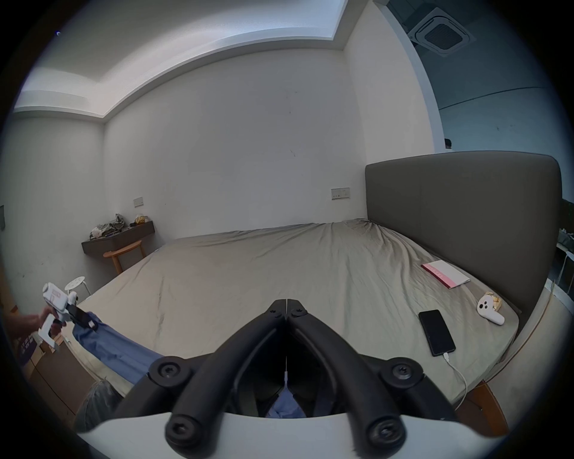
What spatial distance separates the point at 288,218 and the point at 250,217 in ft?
1.15

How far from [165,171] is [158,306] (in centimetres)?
145.1

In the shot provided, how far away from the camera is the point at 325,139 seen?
1.34 metres

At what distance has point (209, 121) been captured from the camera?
1278mm

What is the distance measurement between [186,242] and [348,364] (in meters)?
1.64

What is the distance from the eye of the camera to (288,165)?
139.8 cm

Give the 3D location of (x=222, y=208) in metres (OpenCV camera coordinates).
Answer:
(-0.596, -0.197, 1.496)

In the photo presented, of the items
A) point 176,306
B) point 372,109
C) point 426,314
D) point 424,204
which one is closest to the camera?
point 426,314

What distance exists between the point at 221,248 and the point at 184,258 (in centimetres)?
28.0

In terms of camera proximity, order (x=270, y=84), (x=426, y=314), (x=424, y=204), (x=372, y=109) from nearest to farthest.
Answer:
(x=426, y=314) → (x=424, y=204) → (x=372, y=109) → (x=270, y=84)

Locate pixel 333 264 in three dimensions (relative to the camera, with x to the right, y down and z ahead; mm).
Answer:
(219, 163, 768)

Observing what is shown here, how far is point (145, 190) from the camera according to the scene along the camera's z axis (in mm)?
1432

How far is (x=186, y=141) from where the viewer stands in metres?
1.32

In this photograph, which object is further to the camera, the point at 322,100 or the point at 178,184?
the point at 178,184

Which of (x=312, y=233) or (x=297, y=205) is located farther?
(x=297, y=205)

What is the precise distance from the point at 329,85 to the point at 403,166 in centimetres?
108.7

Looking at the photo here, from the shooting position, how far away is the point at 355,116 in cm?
126.5

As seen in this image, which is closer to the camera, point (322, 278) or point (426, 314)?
point (426, 314)

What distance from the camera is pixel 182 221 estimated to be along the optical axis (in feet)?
5.01

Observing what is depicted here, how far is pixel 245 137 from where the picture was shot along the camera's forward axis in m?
1.33

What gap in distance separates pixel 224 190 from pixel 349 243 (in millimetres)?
1141

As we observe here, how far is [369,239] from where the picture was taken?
3.264 feet

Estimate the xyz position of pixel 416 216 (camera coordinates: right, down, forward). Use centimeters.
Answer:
(72.8, -7.7, 77.7)
